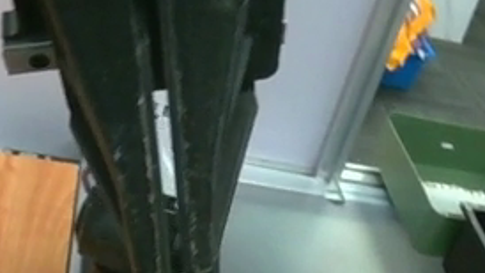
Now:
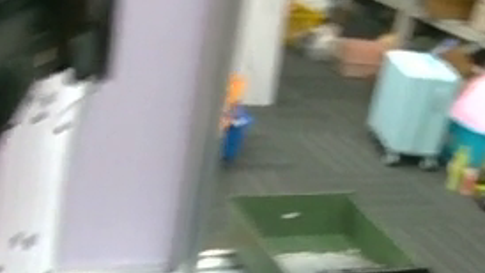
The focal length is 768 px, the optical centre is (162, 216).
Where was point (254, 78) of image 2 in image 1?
[447, 10]
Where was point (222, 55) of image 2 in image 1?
out of view
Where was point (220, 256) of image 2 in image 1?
[364, 171]
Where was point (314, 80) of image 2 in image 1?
out of view
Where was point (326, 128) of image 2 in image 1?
out of view
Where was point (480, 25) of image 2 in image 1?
out of view
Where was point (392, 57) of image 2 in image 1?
out of view
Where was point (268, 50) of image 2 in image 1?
out of view
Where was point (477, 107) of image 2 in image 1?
out of view
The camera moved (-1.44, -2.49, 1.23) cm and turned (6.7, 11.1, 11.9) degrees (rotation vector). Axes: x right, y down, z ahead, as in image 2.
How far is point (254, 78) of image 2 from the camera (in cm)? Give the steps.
Match in image 1: (447, 10)
Lens distortion: small
With the camera's turn undone = (447, 10) rotated by (-6.7, -11.1, -11.9) degrees = (248, 75)
Disparity in x = 248 - 254 = -6 px, too small to triangulate
Depth: about 420.4 cm
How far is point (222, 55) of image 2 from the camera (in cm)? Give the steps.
Match in image 1: out of view, so can't triangulate
Depth: about 82.7 cm
